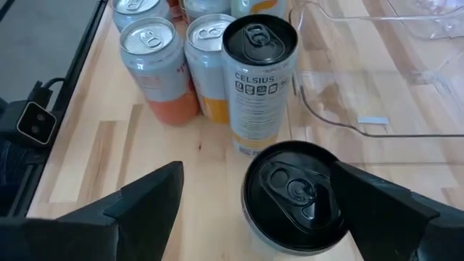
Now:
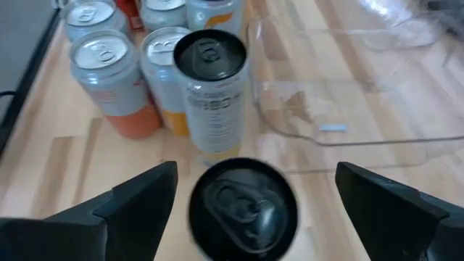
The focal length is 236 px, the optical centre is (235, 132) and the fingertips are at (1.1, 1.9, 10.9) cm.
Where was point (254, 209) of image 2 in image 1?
[309, 192]
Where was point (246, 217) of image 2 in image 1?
[301, 199]
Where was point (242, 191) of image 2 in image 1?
[296, 173]
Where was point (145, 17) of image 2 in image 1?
[187, 5]
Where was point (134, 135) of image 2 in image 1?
[173, 122]
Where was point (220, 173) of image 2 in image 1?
[270, 156]
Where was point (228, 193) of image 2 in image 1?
[281, 175]
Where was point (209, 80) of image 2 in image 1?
[258, 64]
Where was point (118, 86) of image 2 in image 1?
[163, 72]
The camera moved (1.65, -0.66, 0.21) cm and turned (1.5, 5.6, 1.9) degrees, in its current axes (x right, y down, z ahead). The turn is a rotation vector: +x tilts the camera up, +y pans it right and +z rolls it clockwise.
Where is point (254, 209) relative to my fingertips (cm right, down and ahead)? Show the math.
Same point in image 1: (309, 192)
Lens distortion: small
Corrected for the turn = (309, 192) rotated by (-1.5, -5.6, -1.9) degrees = (287, 195)
Shift in x = 287 - 254 = 33 px
Pixels from centre = 287 - 235 = 52 px
Depth = (focal length * move right - pixels from centre * move ahead) / shift = (236 * 1.65 - 52 * 0.21) / 33 = (389.4 - 10.92) / 33 = 378.48 / 33 = 11.5 cm
Right of the camera = (x - centre x) * depth / focal length = (254 - 235) * 11.5 / 236 = 0.9 cm
Down from the camera = (y - centre y) * depth / focal length = (209 - 132) * 11.5 / 236 = 3.8 cm
From the fingertips = (right, down, depth) - fingertips = (0.9, 3.8, 11.5) - (1.1, 1.9, 10.9) = (-0.2, 1.9, 0.6) cm
Between the fingers? no
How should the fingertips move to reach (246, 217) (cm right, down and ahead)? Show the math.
Same point in image 1: (301, 199)
Lens distortion: small
Corrected for the turn = (301, 199) rotated by (-1.5, -5.6, -1.9) degrees = (279, 202)
Shift in x = 279 - 246 = 33 px
Pixels from centre = 279 - 235 = 44 px
Depth = (focal length * move right - pixels from centre * move ahead) / shift = (236 * 1.65 - 44 * 0.21) / 33 = (389.4 - 9.24) / 33 = 380.16 / 33 = 11.5 cm
Right of the camera = (x - centre x) * depth / focal length = (246 - 235) * 11.5 / 236 = 0.5 cm
Down from the camera = (y - centre y) * depth / focal length = (217 - 132) * 11.5 / 236 = 4.1 cm
From the fingertips = (right, down, depth) - fingertips = (0.5, 4.1, 11.5) - (1.1, 1.9, 10.9) = (-0.6, 2.2, 0.6) cm
Between the fingers? no
